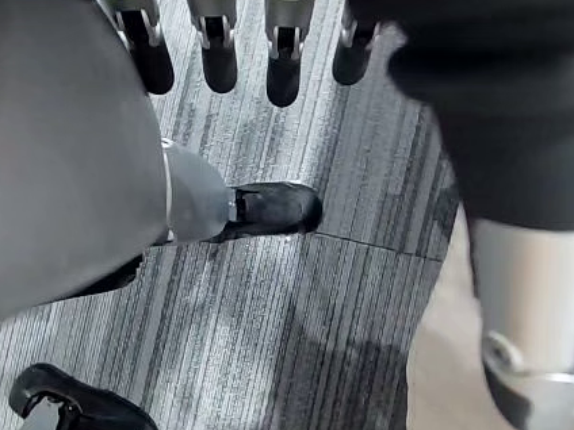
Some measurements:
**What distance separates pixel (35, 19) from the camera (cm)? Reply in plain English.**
8.1 centimetres.

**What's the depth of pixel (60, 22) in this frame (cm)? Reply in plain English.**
I'd estimate 8.9 centimetres.

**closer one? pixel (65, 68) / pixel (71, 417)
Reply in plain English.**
Closer: pixel (65, 68)

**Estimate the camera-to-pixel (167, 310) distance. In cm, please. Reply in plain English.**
Roughly 56.8 centimetres.

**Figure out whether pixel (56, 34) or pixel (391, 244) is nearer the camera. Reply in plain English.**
Pixel (56, 34), by the look of it.

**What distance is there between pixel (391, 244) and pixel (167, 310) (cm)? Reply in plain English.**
33.3 centimetres or so.

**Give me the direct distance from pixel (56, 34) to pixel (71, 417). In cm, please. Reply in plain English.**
My estimate is 55.7 centimetres.

